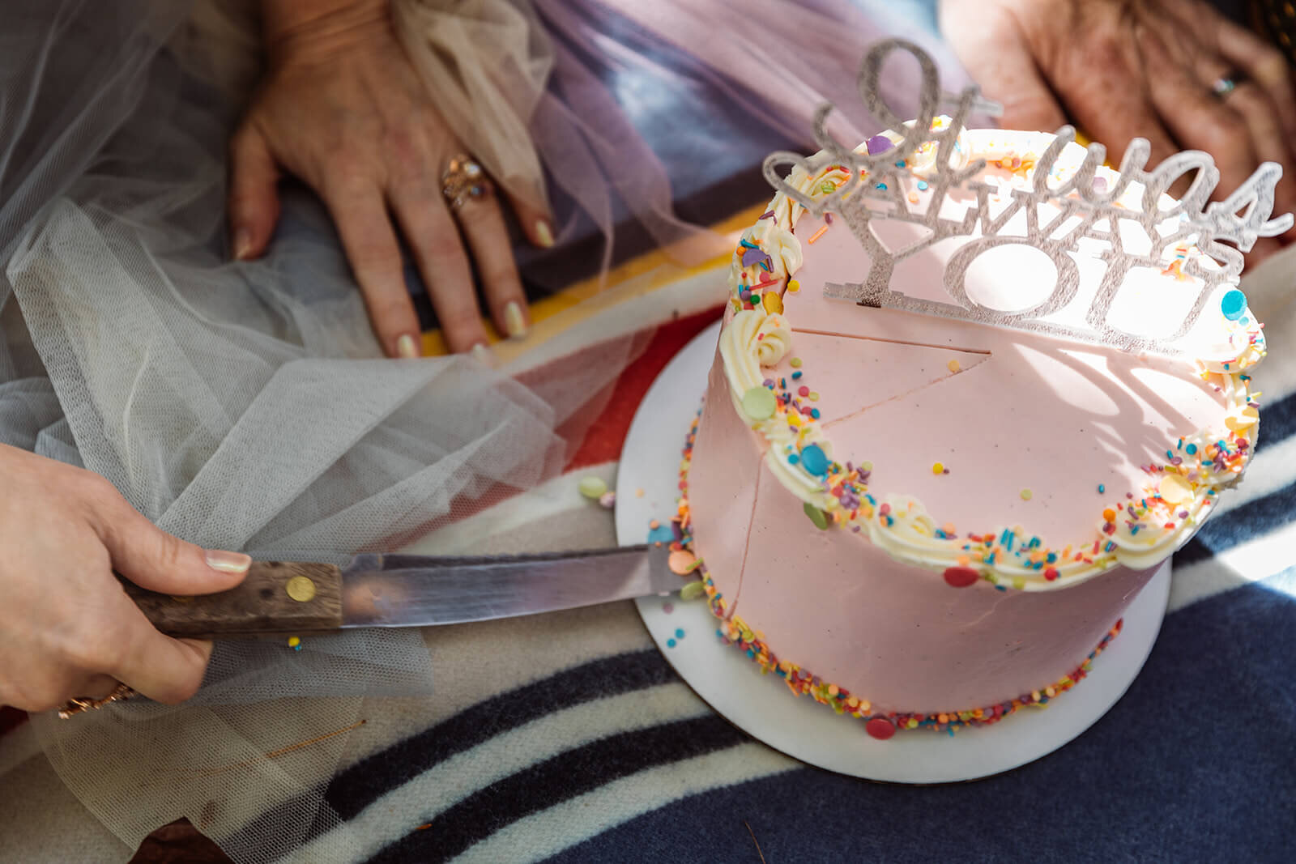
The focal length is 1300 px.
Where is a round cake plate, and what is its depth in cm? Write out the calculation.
Location: (803, 712)
Edges: (616, 509), (1043, 754)
Apparent size = √((1043 − 616)² + (754 − 509)²) = 492 px
Real size ≈ 15.7 cm
Depth = focal length × real size / apparent size = 1300 × 15.7 / 492 = 41.5 cm
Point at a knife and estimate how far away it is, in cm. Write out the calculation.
Location: (410, 589)
Edges: (142, 609), (686, 578)
Apparent size = √((686 − 142)² + (609 − 578)²) = 545 px
Real size ≈ 16.9 cm
Depth = focal length × real size / apparent size = 1300 × 16.9 / 545 = 40.3 cm
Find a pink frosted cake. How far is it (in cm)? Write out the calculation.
Location: (961, 423)
Edges: (784, 678), (1142, 175)
Apparent size = √((1142 − 784)² + (678 − 175)²) = 617 px
Real size ≈ 17.4 cm
Depth = focal length × real size / apparent size = 1300 × 17.4 / 617 = 36.7 cm
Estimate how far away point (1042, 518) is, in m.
0.349
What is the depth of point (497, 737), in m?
0.418
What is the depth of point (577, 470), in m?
0.467
